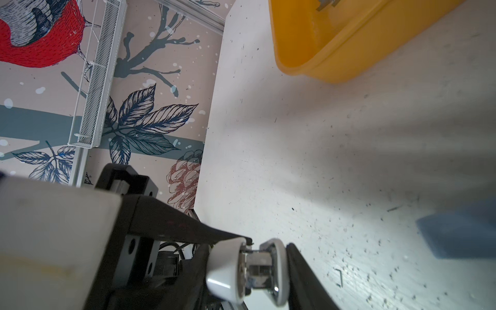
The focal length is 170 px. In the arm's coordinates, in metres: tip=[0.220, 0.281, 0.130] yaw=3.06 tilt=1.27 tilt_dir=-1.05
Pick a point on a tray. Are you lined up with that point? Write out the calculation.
Tray: pixel (322, 61)
Spot straight below the gripper: (367, 246)
Error right in the picture: about 0.038 m (measured parallel to the ground, though from here the point appears left of the landing spot)
Error up in the picture: about 0.127 m
Picture right, in the arm's axes = (cos(yaw), sin(yaw)) = (cos(3.06), sin(3.06)) = (-0.997, 0.082)
Picture up, in the arm's axes = (-sin(yaw), cos(yaw)) = (-0.082, -0.997)
Move = error right * picture right + error up * picture up = 0.038 * (-0.997, 0.082) + 0.127 * (-0.082, -0.997) = (-0.048, -0.124) m
Target = tip + move = (0.220, 0.281) + (-0.048, -0.124) = (0.172, 0.157) m
Length of the move = sqrt((-0.048)^2 + (-0.124)^2) = 0.133 m
Lined up (within 0.02 m)? 0.133 >= 0.02, so no
